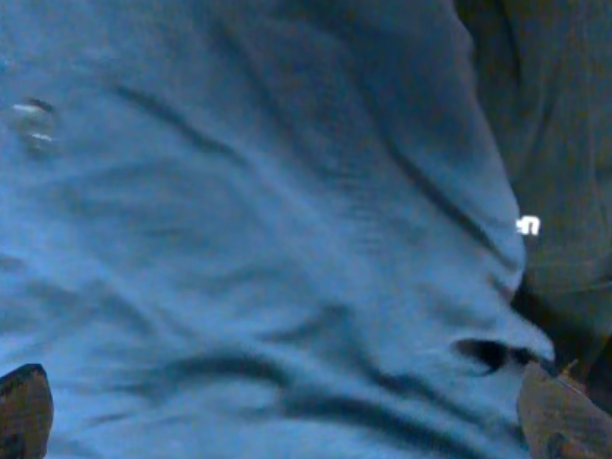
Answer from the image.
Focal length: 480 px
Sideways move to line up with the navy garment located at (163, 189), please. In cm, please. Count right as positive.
-4.9
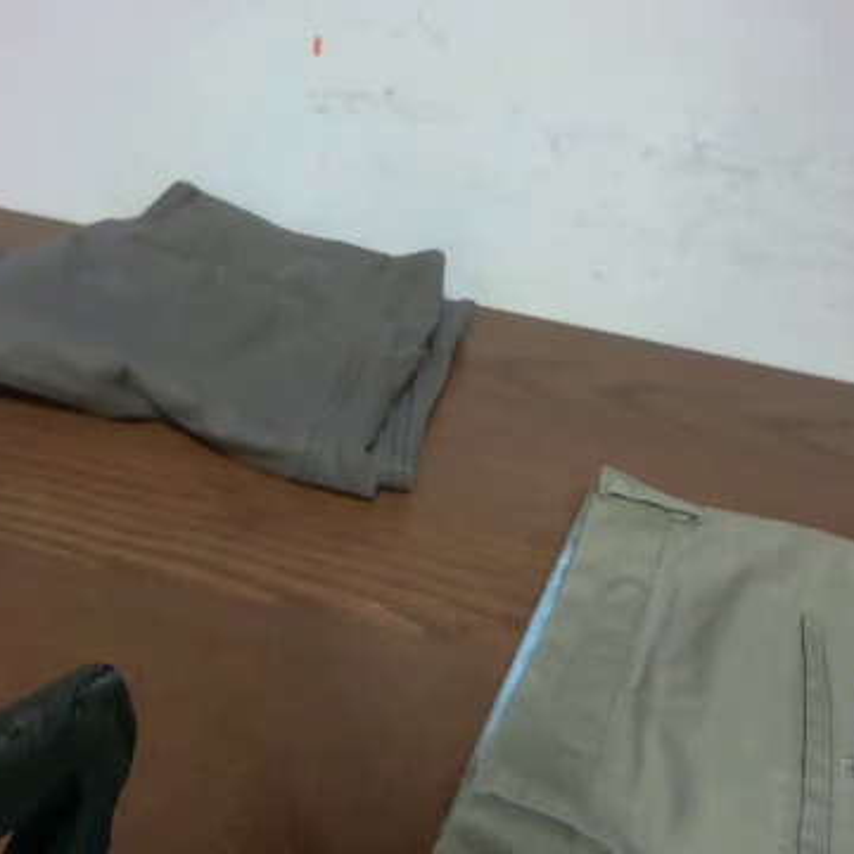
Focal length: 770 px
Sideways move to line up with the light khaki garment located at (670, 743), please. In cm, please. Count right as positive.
+6.5
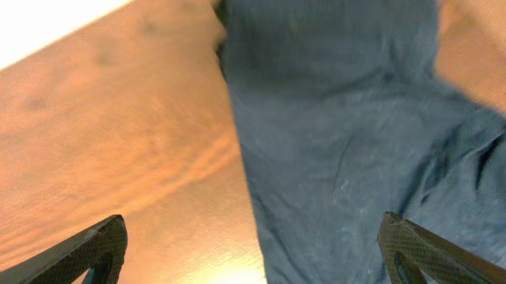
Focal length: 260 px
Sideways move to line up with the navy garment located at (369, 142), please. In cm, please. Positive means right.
+15.2
